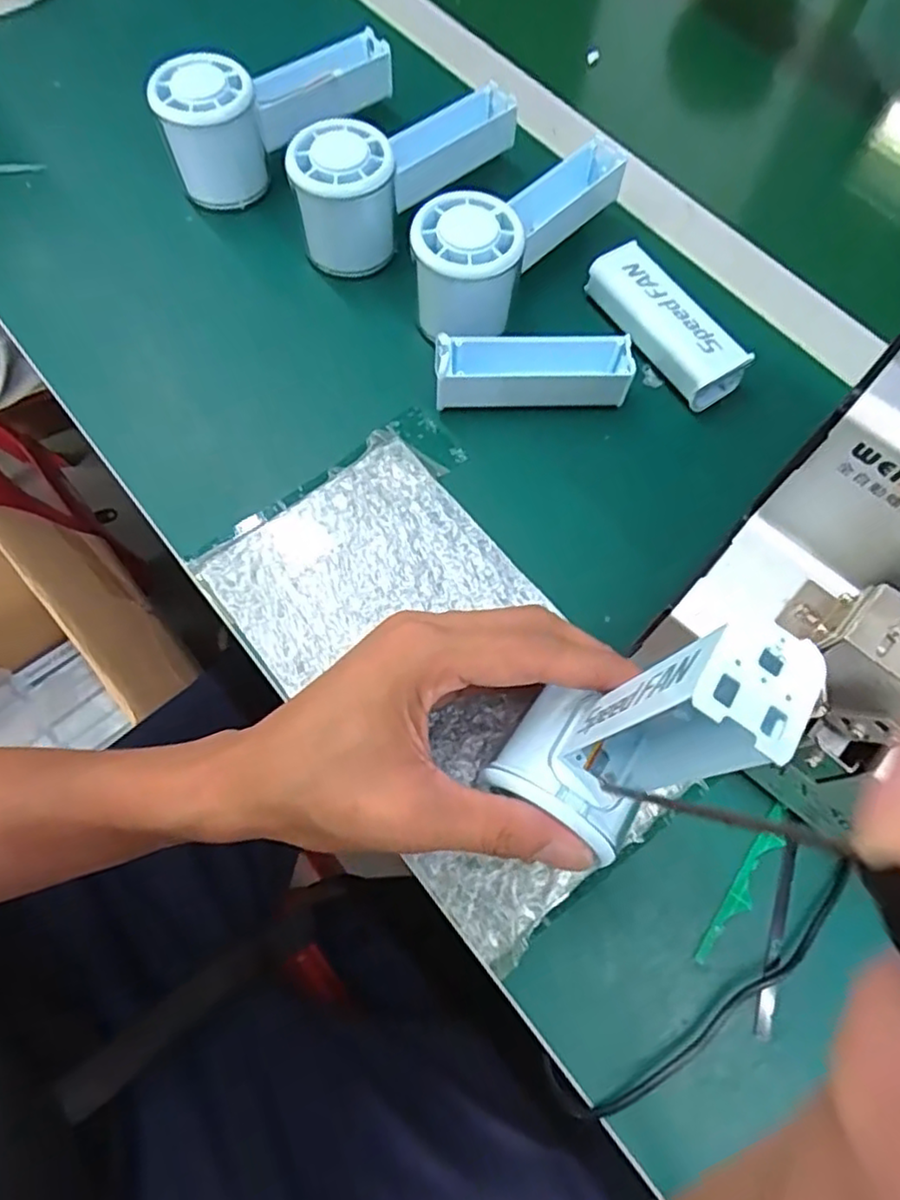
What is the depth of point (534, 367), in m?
0.342
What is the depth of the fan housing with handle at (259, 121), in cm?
40.7
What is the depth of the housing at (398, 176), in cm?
39.0
